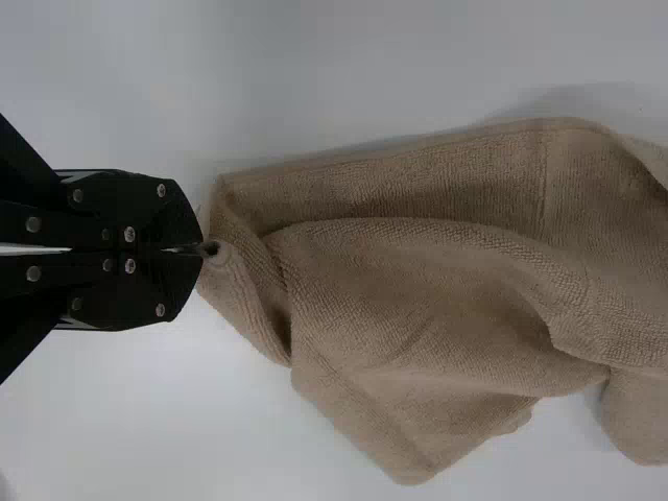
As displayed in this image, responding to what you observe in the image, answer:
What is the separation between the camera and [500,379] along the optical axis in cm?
26.5

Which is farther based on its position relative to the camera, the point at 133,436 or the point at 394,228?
the point at 133,436

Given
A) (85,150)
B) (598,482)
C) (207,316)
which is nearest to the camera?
(85,150)

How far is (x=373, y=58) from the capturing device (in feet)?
0.715

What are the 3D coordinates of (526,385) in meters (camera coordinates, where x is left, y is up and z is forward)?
(-0.123, -0.091, 0.268)

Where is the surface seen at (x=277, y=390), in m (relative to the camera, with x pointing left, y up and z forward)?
(0.049, -0.115, 0.328)

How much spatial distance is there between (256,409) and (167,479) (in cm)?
13.6

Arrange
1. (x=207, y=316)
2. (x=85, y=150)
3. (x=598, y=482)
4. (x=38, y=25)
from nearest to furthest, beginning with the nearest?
(x=38, y=25), (x=85, y=150), (x=207, y=316), (x=598, y=482)

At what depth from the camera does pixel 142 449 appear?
365mm

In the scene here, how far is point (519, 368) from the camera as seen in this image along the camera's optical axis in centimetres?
26.5

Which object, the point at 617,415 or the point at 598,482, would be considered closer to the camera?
the point at 617,415

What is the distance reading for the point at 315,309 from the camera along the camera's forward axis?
23.9 centimetres

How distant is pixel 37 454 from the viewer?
36.8 centimetres

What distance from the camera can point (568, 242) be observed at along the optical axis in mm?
259

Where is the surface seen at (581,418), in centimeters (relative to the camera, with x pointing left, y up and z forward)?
(-20.5, -14.4, 34.3)

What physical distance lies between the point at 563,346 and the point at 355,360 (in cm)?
12.7

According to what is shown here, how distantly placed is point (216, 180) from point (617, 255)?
25.5 centimetres

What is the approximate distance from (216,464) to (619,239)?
1.226ft

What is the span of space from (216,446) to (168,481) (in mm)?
75

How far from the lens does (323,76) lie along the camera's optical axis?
0.730 ft

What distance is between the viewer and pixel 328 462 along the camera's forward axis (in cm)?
37.3

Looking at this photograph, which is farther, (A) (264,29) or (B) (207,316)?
(B) (207,316)

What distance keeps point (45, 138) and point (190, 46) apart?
103 millimetres
